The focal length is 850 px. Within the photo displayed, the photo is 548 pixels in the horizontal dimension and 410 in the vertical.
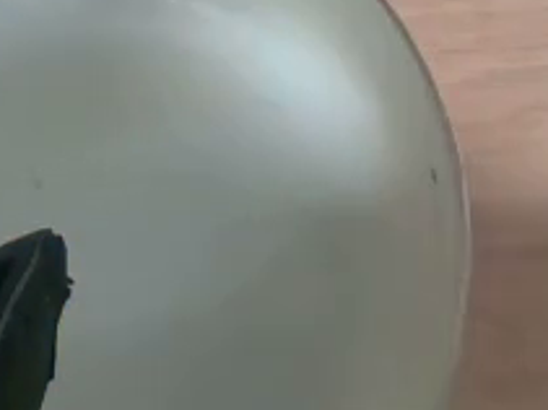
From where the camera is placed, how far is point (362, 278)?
16.2 centimetres

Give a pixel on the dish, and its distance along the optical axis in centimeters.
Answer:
[102,125], 18.3 centimeters

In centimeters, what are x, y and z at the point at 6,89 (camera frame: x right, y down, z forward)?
(-5.6, -2.4, 18.8)

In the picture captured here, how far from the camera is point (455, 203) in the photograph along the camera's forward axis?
15.6 cm

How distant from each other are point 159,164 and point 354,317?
5.2 cm

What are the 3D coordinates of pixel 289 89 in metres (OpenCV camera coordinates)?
(0.004, -0.023, 0.175)

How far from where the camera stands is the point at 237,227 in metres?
0.170

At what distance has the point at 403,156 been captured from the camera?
0.164 m

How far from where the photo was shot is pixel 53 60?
0.189 meters

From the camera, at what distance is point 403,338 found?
15.4 centimetres

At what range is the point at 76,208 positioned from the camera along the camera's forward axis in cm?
17.8

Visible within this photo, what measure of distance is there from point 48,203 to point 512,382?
0.100 metres

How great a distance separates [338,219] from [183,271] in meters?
0.033

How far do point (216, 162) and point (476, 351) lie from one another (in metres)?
0.065

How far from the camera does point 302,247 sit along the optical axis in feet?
0.546
